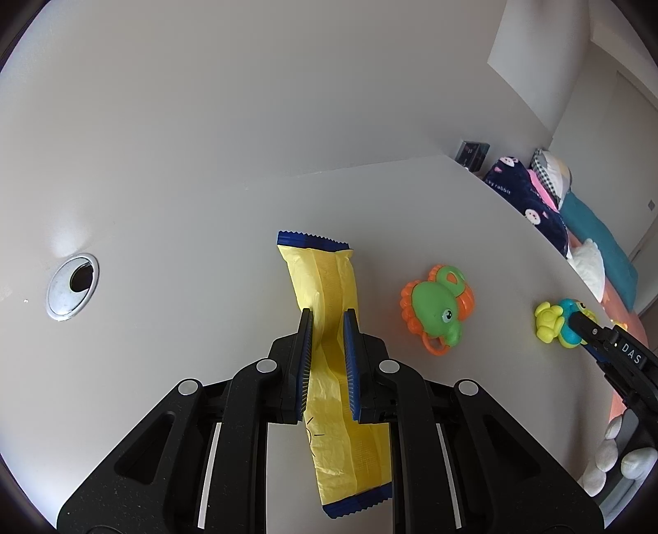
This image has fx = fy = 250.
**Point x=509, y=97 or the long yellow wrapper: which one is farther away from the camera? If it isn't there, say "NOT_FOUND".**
point x=509, y=97

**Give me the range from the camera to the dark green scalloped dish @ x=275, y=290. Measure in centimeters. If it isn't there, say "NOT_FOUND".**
NOT_FOUND

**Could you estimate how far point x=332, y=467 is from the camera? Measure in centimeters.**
8.4

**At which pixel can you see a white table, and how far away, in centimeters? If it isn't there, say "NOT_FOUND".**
x=185, y=329, 13.3 cm

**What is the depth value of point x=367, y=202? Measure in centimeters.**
25.7

